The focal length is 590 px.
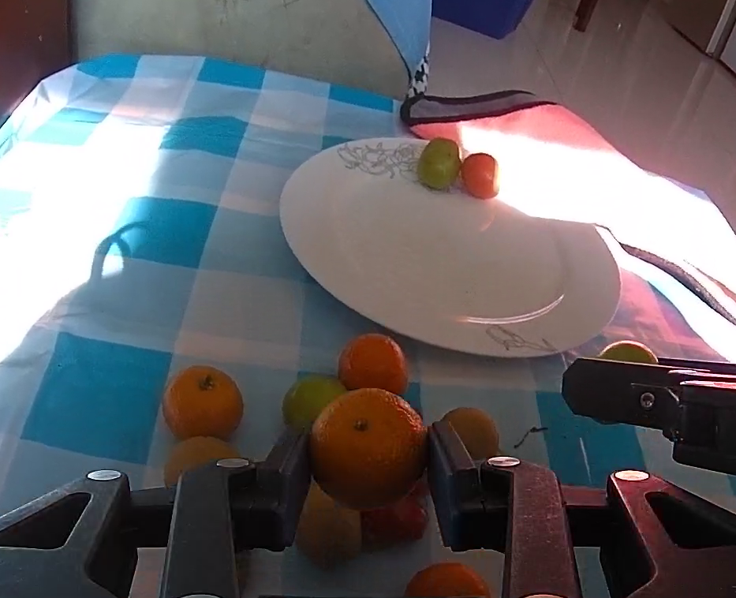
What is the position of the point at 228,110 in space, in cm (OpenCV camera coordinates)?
(-10.6, -14.2, 42.2)

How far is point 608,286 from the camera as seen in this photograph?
322 millimetres

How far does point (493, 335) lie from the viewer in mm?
275

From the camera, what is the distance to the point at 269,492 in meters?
0.104

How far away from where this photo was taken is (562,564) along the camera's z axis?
0.227ft

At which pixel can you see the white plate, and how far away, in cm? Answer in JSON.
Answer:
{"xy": [452, 272], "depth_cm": 32.0}

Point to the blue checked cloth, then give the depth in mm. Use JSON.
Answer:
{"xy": [121, 225], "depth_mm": 305}

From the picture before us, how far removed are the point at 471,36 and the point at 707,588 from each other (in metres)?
1.859

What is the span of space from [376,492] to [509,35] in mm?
1958

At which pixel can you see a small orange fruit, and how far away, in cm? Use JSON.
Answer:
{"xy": [481, 175], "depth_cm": 36.9}

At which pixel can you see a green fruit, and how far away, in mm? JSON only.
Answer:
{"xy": [440, 163], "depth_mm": 370}

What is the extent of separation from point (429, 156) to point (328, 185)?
0.071 metres

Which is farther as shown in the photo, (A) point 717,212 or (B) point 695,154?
(B) point 695,154

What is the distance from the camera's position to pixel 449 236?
0.344 metres

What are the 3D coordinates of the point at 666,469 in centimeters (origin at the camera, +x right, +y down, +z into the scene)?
(14.7, 8.4, 25.5)

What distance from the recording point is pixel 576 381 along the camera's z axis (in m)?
0.179

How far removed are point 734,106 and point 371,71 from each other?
2237 mm

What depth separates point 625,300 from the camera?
343 millimetres

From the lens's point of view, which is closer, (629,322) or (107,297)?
(107,297)

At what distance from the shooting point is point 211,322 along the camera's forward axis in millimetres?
268

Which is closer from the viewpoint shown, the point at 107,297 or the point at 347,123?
the point at 107,297
